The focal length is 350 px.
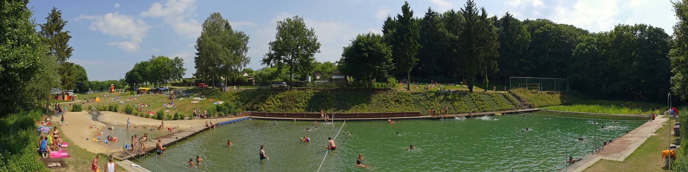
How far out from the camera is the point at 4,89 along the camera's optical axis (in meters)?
20.7

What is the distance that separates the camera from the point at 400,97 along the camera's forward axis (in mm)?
54364

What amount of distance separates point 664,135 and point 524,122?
50.9ft

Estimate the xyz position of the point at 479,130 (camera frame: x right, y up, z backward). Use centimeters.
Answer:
(1441, -471, -3678)

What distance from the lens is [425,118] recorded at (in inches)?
1854

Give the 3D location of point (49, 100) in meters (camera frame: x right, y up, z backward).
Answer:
(-32.97, -1.57, -38.65)

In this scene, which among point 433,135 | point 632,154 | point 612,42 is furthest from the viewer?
point 612,42

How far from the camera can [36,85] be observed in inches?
1291

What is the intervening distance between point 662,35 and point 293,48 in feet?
207

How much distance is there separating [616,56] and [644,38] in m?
4.79

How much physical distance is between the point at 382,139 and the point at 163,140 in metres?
19.5

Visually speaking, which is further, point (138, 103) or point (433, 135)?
point (138, 103)

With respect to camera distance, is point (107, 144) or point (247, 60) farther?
point (247, 60)

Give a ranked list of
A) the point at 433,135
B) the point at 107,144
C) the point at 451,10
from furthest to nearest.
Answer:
the point at 451,10 > the point at 433,135 > the point at 107,144

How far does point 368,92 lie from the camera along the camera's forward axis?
56.6m

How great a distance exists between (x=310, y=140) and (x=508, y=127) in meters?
22.7

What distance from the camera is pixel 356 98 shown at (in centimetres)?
5407

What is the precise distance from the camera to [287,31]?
194ft

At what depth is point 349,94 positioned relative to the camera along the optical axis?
183ft

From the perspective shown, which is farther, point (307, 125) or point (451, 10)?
point (451, 10)

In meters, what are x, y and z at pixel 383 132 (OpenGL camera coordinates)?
(4.13, -4.83, -36.26)

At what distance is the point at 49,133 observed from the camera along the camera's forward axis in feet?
78.6

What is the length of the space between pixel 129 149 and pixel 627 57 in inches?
2949
